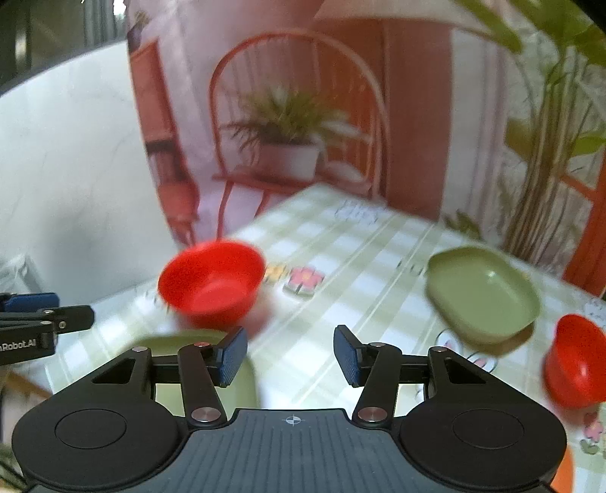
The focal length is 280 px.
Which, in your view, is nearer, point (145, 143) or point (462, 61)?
point (462, 61)

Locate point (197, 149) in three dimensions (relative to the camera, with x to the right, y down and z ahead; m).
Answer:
(-0.257, -0.322, 0.716)

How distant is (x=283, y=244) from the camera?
1.396ft

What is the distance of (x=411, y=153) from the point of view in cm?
45.6

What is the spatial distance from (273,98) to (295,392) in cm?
54.4

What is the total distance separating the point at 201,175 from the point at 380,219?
55.0cm

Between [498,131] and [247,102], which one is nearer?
[498,131]

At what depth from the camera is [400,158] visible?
479 millimetres

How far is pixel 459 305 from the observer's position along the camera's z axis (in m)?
0.30

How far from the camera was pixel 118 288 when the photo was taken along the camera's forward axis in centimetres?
113.7

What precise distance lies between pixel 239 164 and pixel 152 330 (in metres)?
0.52

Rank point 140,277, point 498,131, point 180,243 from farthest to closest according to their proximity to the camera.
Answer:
point 140,277 > point 180,243 > point 498,131

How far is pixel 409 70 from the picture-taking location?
1.150 ft

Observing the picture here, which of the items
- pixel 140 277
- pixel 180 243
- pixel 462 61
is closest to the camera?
pixel 462 61

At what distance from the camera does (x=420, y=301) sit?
318 mm

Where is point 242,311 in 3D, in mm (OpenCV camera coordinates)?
(-47, 46, 281)

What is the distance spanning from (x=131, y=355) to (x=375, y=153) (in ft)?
1.76

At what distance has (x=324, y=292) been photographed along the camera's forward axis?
0.34 m

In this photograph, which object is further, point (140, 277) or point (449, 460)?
point (140, 277)

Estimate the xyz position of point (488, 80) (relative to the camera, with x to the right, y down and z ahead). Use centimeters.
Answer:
(30.5, -28.3, 28.4)

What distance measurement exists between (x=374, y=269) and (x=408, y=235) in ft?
0.38

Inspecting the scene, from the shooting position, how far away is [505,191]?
1.231ft

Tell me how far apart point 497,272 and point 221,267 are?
1.253 ft
